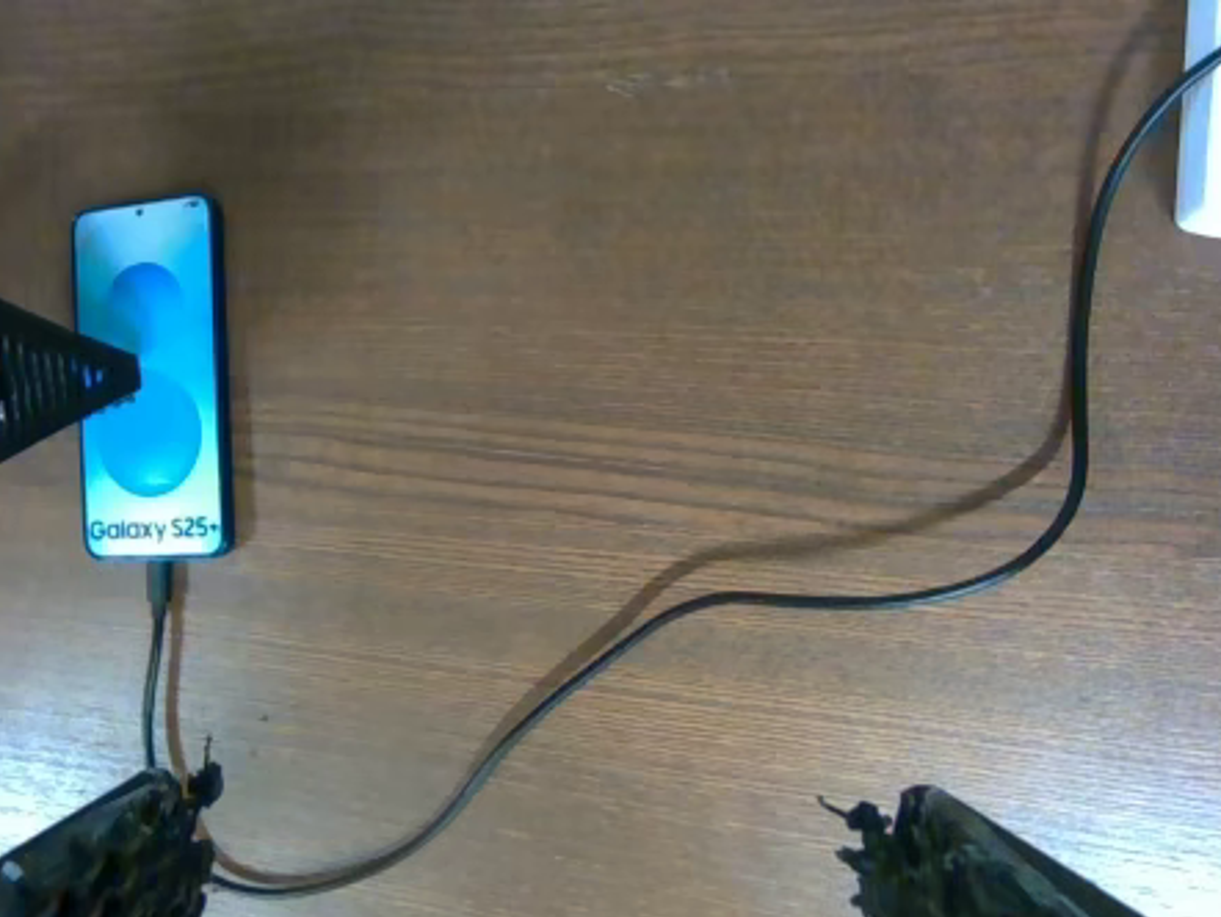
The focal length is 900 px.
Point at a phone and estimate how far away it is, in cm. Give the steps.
Position in the image: (158, 509)
Edges: (144, 202), (160, 555)
Size in the image = √((160 - 144)² + (555 - 202)²) = 353 px
Actual size ≈ 15.9 cm
Depth = focal length · actual size / size in the image = 900 · 15.9 / 353 = 40.5 cm
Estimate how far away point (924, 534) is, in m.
0.329
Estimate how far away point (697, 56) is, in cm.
35.0
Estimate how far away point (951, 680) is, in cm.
32.7
